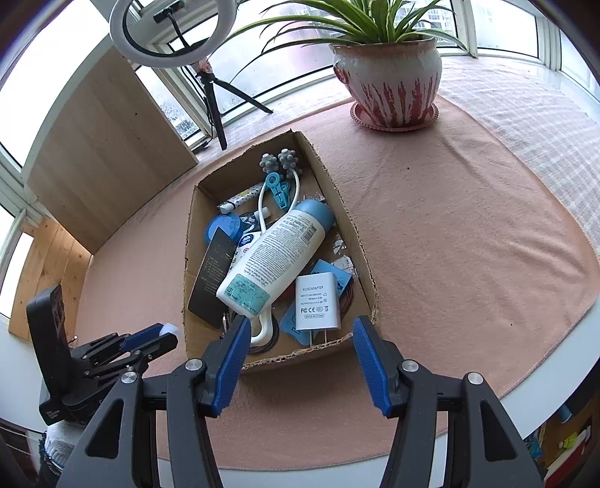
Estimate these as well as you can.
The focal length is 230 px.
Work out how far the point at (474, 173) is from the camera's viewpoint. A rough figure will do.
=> ~22 cm.
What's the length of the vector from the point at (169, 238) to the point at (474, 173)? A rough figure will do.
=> ~50 cm.
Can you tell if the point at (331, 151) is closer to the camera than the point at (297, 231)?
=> Nope.
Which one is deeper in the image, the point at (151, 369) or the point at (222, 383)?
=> The point at (151, 369).
